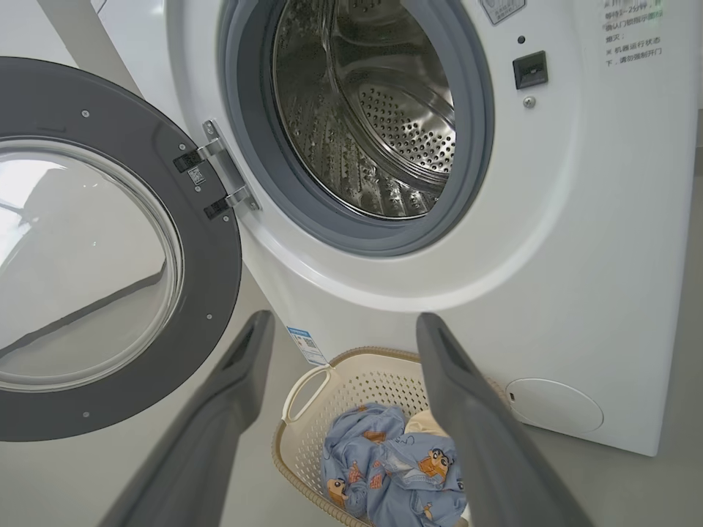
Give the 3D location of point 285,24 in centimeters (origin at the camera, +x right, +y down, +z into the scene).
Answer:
(-8.3, -30.1, 44.7)

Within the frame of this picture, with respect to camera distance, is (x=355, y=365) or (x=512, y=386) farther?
(x=355, y=365)

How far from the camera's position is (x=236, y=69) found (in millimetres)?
410

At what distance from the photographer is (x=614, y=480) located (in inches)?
16.85

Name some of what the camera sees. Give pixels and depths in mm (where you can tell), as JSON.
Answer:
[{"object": "bulging clear glass bowl", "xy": [42, 263]}, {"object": "perforated steel drum", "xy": [379, 125], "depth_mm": 648}, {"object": "grey-blue rubber ring", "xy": [477, 154]}]

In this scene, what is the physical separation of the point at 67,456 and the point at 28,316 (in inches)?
21.88

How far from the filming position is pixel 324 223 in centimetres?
49.5

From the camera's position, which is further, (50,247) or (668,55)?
(50,247)

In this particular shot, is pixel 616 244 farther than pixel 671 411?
No

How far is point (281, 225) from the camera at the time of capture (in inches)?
21.17

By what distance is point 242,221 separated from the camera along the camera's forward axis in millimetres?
553

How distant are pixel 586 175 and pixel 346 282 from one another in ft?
1.111

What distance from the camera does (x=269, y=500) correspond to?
1.838 feet

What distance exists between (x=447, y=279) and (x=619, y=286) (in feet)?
0.551

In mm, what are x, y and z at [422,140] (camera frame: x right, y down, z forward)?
(126, -221, 660)

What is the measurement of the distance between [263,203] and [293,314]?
243 millimetres

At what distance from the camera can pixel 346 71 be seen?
62.8cm

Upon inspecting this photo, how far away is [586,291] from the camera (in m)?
0.330
